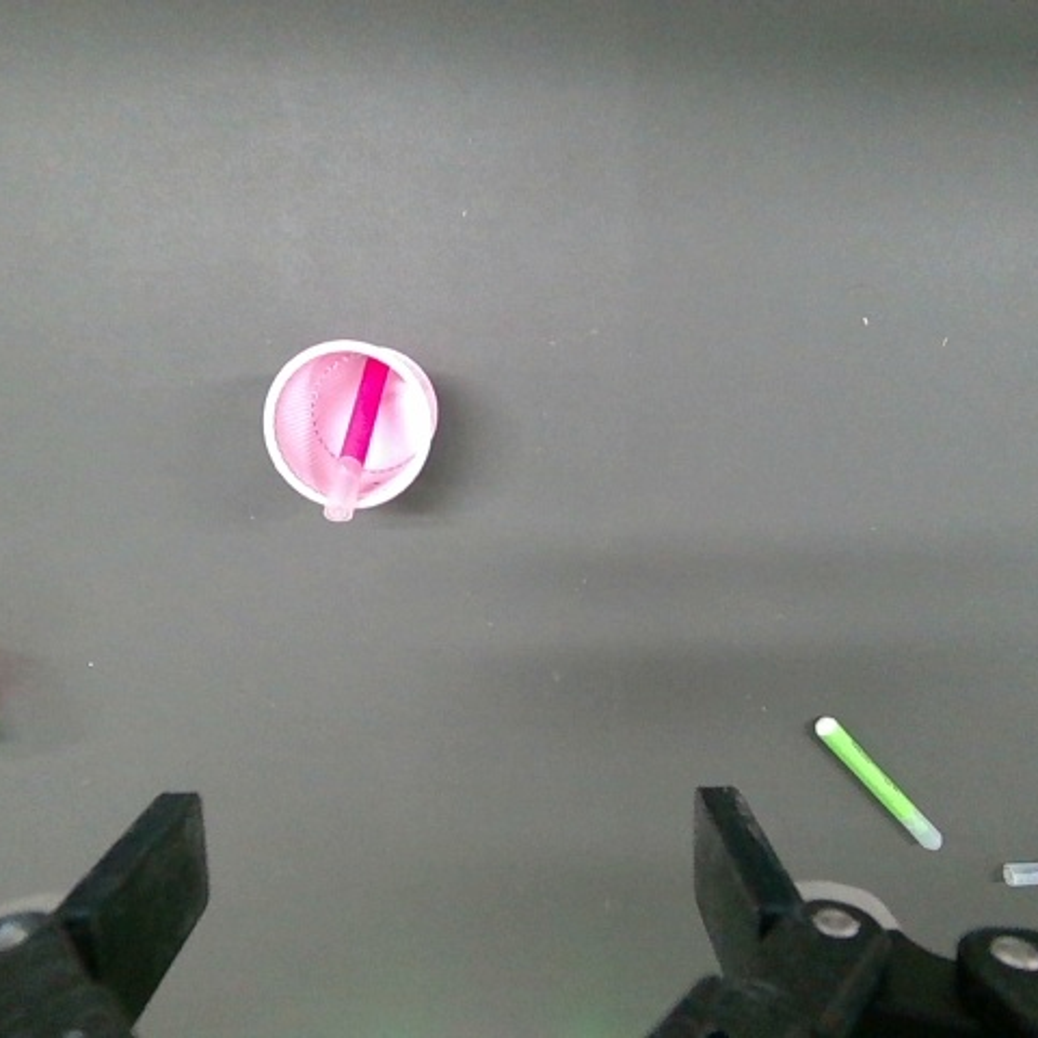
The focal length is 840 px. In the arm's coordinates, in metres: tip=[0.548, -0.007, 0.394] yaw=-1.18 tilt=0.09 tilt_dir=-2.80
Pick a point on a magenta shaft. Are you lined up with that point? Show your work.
Magenta shaft: at (362, 448)
Spot straight below the gripper: (493, 513)
Gap right in the picture ≈ -0.071 m
Gap up in the picture ≈ 0.051 m
Picture right, in the arm's axes = (cos(yaw), sin(yaw)) = (cos(-1.18), sin(-1.18)) = (0.381, -0.925)
Picture up, in the arm's axes = (-sin(yaw), cos(yaw)) = (0.925, 0.381)
Move = gap right × picture right + gap up × picture up = -0.071 × (0.381, -0.925) + 0.051 × (0.925, 0.381) = (0.020, 0.085) m
New position = tip + move = (0.548, -0.007) + (0.020, 0.085) = (0.568, 0.078) m
Length of the move = √(0.020² + 0.085²) = 0.087 m
Lined up (within 0.02 m)? 0.087 ≥ 0.02, so no
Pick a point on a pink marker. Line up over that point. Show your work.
Pink marker: at (342, 496)
Spot straight below the gripper: (493, 513)
Gap right in the picture ≈ -0.078 m
Gap up in the picture ≈ 0.028 m
Picture right, in the arm's axes = (cos(yaw), sin(yaw)) = (cos(-1.18), sin(-1.18)) = (0.381, -0.925)
Picture up, in the arm's axes = (-sin(yaw), cos(yaw)) = (0.925, 0.381)
Move = gap right × picture right + gap up × picture up = -0.078 × (0.381, -0.925) + 0.028 × (0.925, 0.381) = (-0.004, 0.083) m
New position = tip + move = (0.548, -0.007) + (-0.004, 0.083) = (0.544, 0.076) m
Length of the move = √((-0.004)² + 0.083²) = 0.083 m
Lined up before the move (within 0.02 m)? 0.083 ≥ 0.02, so no
